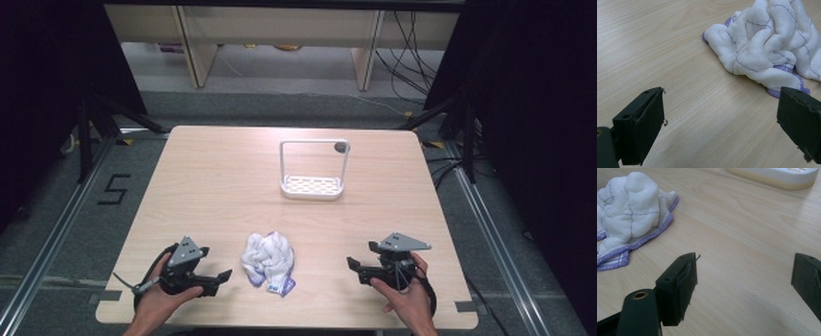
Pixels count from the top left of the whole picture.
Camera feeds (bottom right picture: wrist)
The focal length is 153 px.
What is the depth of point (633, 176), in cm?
17.8
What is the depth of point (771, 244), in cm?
17.5
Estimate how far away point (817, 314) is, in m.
0.077
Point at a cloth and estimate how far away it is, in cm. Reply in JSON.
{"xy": [629, 213], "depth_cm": 18.1}
